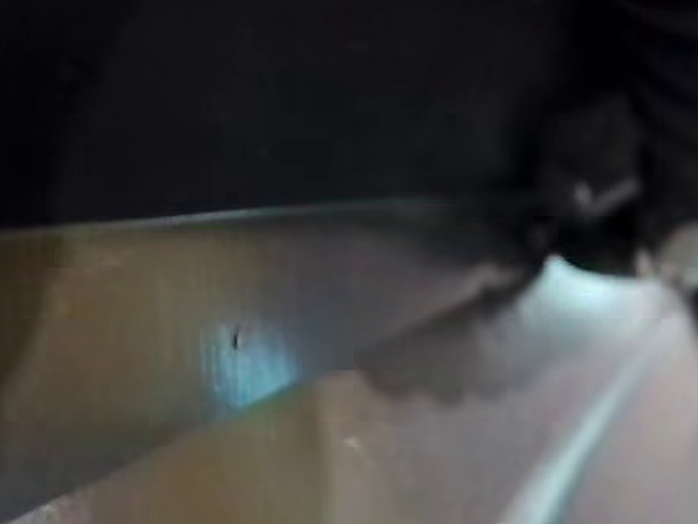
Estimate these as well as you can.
The range from the camera to the surface at (391, 104) is 7.4 cm.
Measured point to point, the surface at (296, 96) and the surface at (12, 52) are 3.0 cm apart.
The distance between the camera and the surface at (12, 52) comes out to 4.5 cm.
The range from the camera to the surface at (369, 154) is 7.6 cm.
Between the surface at (296, 96) and the surface at (529, 40), the object deeper in the scene is the surface at (529, 40).
In camera coordinates, the surface at (204, 260) has a depth of 6.1 cm.
From where the picture was taken, the surface at (237, 79) is about 5.9 cm away.
